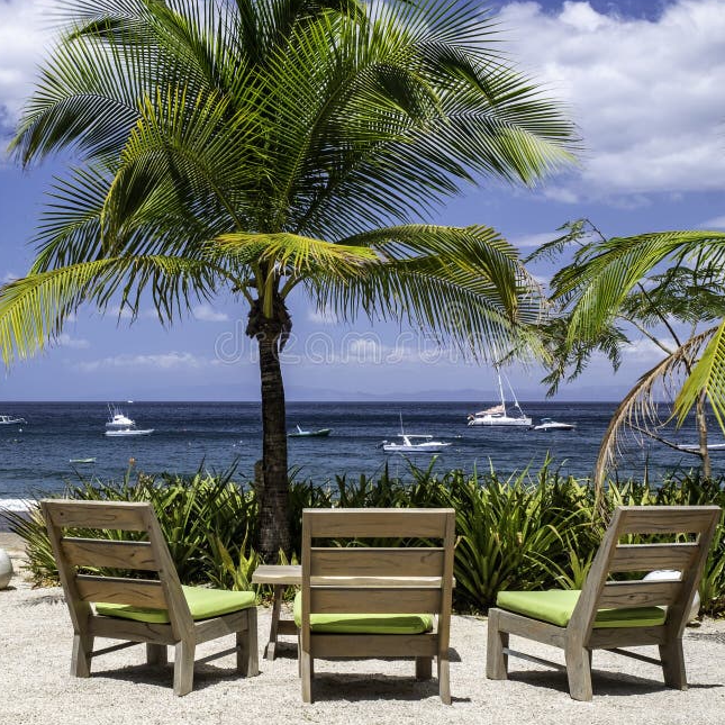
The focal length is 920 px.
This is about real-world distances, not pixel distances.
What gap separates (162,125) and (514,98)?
2.96 metres

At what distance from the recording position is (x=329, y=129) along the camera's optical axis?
7.48 metres

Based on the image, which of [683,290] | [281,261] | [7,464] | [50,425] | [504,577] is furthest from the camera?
[50,425]

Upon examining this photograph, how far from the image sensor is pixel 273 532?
754 centimetres

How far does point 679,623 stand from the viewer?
4913mm

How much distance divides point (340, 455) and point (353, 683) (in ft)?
138

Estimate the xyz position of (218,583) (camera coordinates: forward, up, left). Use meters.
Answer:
(7.45, -1.77, 1.15)

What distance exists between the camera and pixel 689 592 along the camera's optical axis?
4840 mm

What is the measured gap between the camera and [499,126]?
7792mm

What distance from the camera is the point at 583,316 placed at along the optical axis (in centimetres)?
723

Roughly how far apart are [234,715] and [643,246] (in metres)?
4.57

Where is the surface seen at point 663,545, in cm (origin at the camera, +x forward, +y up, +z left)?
(483, -97, -159)

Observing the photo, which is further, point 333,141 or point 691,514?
point 333,141

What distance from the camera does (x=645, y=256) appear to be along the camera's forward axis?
6.90m

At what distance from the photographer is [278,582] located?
5.27m

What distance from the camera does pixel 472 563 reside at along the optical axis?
7073 mm

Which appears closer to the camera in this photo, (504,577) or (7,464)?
(504,577)

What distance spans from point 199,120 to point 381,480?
3466 millimetres

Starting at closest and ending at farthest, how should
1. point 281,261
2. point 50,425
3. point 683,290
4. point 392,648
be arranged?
point 392,648 < point 281,261 < point 683,290 < point 50,425

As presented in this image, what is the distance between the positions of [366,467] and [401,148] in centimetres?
3381

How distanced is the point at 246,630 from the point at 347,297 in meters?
3.62

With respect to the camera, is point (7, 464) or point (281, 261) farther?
point (7, 464)

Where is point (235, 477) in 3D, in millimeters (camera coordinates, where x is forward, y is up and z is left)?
(35516, -4398, 4878)
